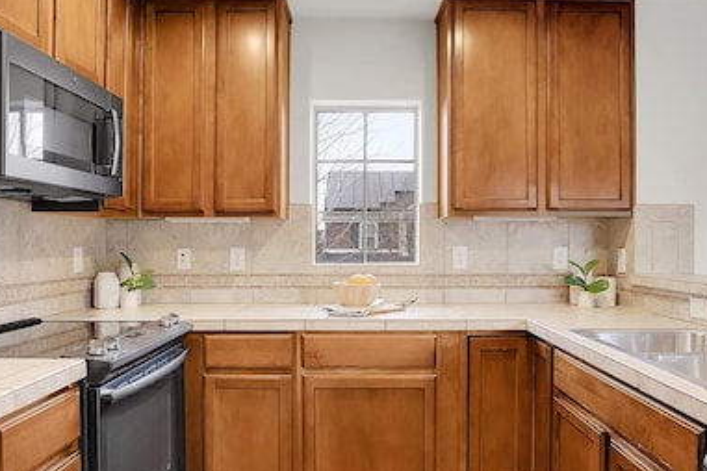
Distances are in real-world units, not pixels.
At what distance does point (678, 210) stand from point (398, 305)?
4.78ft

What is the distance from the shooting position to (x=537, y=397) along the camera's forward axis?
2.33 meters

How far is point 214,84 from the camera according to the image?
2.77m

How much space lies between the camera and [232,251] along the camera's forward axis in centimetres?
305

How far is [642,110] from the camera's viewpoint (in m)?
2.79

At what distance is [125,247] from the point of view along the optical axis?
3051 mm

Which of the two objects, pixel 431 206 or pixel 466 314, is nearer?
pixel 466 314

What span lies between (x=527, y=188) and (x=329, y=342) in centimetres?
122

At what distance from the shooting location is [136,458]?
6.05ft

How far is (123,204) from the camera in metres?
2.61

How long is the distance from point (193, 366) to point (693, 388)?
1847 mm

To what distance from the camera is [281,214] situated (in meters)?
2.77

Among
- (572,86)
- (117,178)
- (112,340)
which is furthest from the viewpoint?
(572,86)

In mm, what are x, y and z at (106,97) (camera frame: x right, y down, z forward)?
(-935, -522, 2192)

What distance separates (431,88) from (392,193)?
0.60 metres

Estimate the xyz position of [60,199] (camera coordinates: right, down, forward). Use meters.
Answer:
(-1.14, -0.14, 2.24)

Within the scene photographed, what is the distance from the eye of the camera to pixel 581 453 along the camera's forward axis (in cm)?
186

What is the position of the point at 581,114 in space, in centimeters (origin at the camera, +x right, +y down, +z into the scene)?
(111, -59, 277)

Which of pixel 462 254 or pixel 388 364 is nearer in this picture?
pixel 388 364

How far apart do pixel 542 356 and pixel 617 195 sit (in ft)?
3.32

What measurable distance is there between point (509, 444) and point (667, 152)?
161cm

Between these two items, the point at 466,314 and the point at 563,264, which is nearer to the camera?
the point at 466,314

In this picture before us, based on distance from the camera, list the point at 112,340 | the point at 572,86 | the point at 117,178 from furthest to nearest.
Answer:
the point at 572,86, the point at 117,178, the point at 112,340
